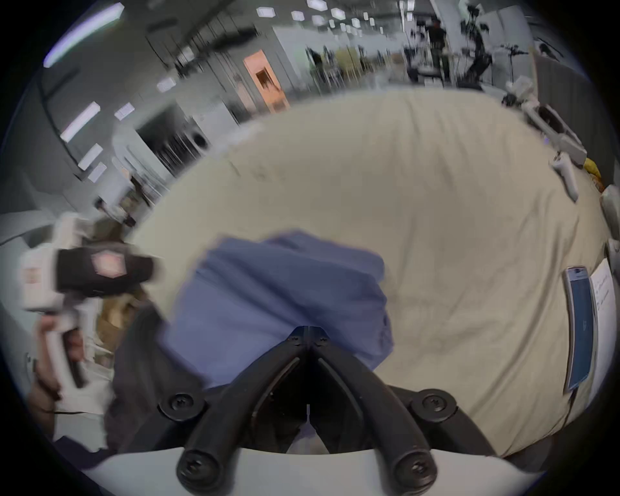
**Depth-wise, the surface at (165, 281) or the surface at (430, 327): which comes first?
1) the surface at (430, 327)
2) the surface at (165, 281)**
1) the surface at (430, 327)

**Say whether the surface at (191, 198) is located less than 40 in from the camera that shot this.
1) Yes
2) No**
1) Yes

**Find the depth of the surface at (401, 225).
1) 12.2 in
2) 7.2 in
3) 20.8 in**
2) 7.2 in

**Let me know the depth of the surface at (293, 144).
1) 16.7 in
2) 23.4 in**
1) 16.7 in

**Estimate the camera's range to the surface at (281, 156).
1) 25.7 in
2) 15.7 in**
2) 15.7 in

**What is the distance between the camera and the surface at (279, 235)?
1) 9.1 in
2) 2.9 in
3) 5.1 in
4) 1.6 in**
1) 9.1 in

